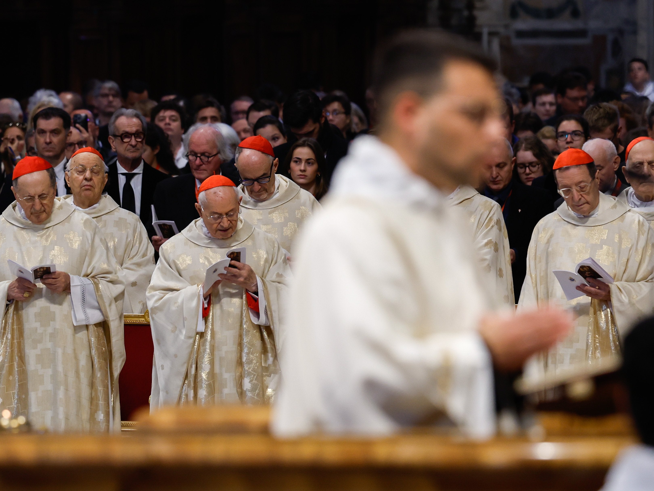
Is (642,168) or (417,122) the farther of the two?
(642,168)

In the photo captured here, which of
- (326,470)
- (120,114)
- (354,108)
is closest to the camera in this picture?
(326,470)

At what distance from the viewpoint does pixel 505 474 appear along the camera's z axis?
3.40m

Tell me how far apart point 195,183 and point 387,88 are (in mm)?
12978

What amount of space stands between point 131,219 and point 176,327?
88.5 inches

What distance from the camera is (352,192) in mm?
4078

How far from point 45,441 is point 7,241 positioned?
10.8m

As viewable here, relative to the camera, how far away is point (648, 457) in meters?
3.30

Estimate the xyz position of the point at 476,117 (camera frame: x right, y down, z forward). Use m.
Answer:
(0.29, -0.25, 3.97)

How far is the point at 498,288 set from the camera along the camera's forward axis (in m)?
14.4

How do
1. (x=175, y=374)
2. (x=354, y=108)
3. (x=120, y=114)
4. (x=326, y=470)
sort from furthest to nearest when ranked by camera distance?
(x=354, y=108), (x=120, y=114), (x=175, y=374), (x=326, y=470)

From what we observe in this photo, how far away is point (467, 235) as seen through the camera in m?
4.40

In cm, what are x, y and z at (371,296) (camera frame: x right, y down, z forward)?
(8, 9, 380)

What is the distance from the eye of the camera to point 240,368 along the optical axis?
1403 centimetres

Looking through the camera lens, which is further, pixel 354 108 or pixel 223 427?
pixel 354 108

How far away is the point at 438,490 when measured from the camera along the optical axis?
11.3ft

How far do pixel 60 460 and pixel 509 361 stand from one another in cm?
83

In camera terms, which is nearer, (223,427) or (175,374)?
(223,427)

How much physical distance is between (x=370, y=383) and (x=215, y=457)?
0.40 meters

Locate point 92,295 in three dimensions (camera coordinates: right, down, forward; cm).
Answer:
(-160, 34, 1401)

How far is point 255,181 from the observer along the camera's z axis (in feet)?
52.2

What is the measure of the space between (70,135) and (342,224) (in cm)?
1511

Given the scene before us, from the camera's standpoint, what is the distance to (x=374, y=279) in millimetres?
3826
